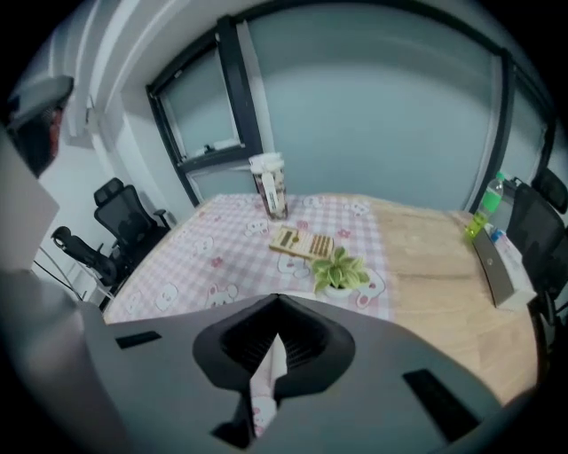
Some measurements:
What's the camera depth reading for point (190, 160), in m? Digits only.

1.004

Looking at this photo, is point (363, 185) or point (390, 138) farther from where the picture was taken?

point (363, 185)

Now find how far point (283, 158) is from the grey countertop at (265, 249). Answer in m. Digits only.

Grey countertop not visible.

